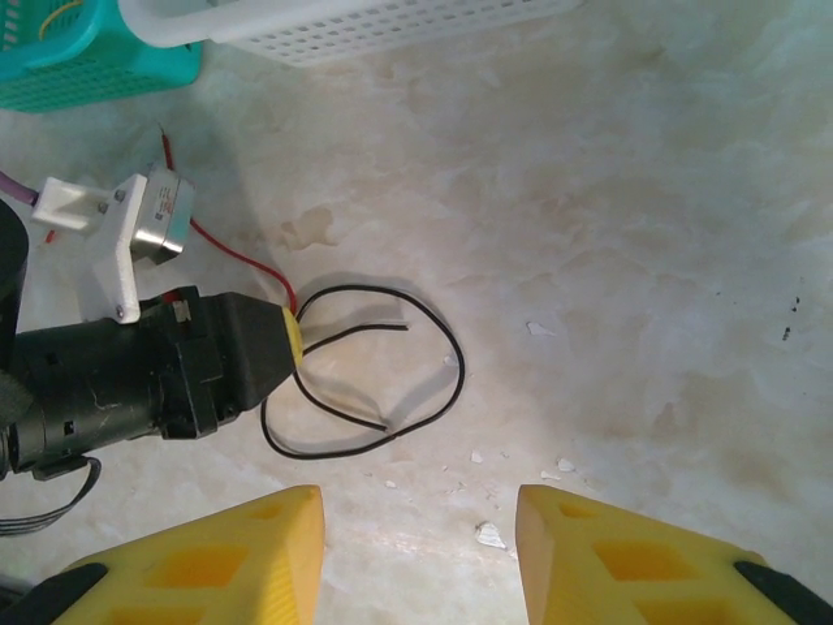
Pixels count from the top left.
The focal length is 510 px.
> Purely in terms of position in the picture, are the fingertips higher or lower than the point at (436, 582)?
Higher
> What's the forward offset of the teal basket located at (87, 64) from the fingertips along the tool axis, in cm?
28.6
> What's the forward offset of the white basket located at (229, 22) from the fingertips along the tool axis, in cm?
19.9
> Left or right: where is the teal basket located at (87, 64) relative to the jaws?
left
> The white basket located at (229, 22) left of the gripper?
Yes
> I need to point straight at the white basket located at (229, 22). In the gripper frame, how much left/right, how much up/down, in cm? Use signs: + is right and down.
[-8.5, -9.3]
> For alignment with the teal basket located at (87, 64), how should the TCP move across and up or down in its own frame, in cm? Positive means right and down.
[-20.5, -7.7]
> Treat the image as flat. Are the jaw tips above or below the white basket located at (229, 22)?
Below
